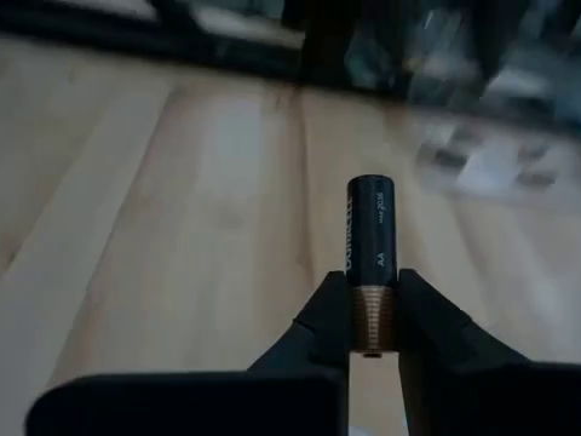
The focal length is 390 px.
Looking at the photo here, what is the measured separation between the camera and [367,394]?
0.224 metres

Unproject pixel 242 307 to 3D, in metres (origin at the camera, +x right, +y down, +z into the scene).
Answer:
(-0.029, 0.056, 0.253)

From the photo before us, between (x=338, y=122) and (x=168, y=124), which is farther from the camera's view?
(x=338, y=122)

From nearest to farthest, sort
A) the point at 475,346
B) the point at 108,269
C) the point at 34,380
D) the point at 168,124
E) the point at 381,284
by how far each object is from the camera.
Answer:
the point at 475,346, the point at 381,284, the point at 34,380, the point at 108,269, the point at 168,124

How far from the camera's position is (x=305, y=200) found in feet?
1.087

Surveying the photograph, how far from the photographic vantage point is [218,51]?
0.441 metres

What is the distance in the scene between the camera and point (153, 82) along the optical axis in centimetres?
41.8

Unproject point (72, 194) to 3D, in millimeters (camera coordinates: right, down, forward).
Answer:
(-155, -17, 296)

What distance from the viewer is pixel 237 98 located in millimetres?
426

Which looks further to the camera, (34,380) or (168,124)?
(168,124)

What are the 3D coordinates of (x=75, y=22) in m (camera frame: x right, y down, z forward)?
(-0.227, -0.207, 0.440)

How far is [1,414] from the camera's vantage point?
0.194 metres

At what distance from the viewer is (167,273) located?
0.859ft

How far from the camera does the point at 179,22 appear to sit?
417 millimetres

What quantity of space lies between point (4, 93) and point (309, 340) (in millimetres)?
409

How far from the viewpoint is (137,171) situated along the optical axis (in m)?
0.323

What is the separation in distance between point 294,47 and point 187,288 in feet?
1.156

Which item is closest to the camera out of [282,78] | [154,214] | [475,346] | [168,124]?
[475,346]

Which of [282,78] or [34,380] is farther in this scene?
[282,78]

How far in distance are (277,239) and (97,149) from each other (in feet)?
0.546

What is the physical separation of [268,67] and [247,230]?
23.9 centimetres

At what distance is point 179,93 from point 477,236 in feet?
1.050

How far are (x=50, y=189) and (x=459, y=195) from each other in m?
0.344
